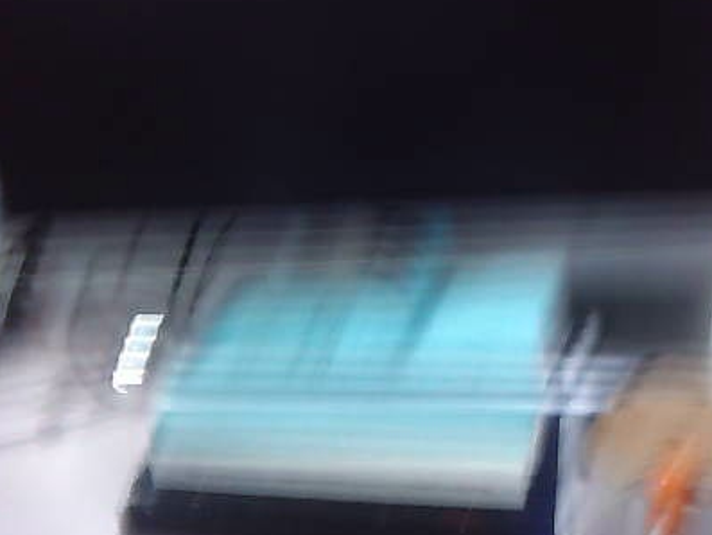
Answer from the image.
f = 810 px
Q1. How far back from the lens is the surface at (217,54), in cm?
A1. Approx. 49.7 centimetres

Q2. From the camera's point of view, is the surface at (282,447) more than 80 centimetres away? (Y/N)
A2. N

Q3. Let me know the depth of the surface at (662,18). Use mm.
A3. Approx. 429 millimetres

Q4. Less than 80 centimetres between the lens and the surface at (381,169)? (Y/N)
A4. Y

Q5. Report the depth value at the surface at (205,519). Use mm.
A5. Approx. 522 millimetres

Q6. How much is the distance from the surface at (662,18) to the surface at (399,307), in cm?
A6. Approx. 29.1 centimetres

